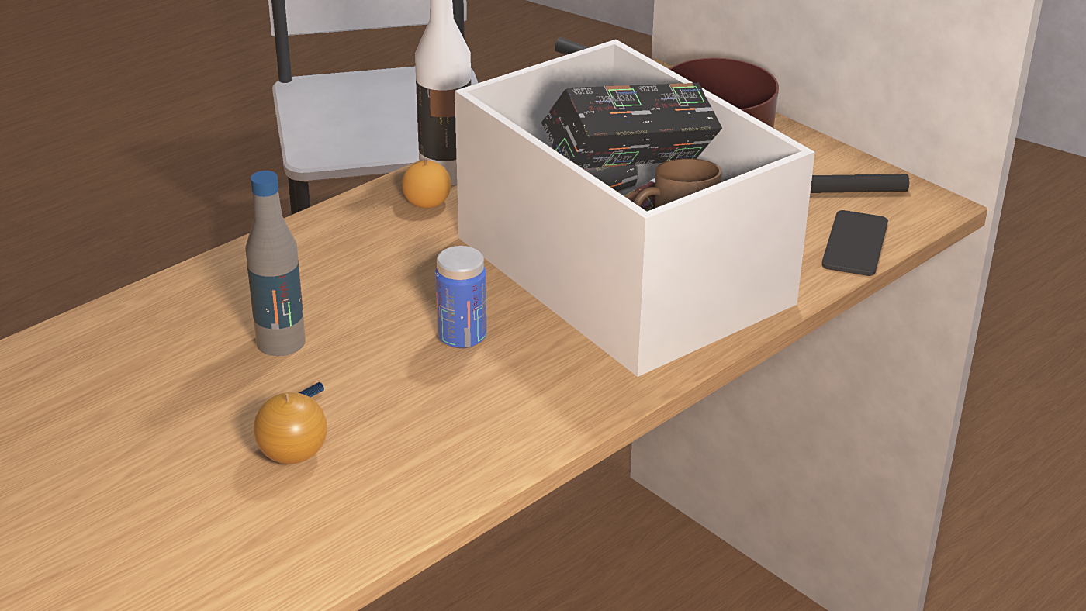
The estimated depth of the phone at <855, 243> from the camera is 2.16 m.
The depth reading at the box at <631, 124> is 1.96 m.
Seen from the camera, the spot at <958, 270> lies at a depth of 2.34 m.
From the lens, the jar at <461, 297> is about 1.92 m away.
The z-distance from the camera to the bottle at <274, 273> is 1.89 m.
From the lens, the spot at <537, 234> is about 2.01 m away.
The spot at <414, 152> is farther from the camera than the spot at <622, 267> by 1.39 m.
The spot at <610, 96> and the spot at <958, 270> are 0.67 m apart.
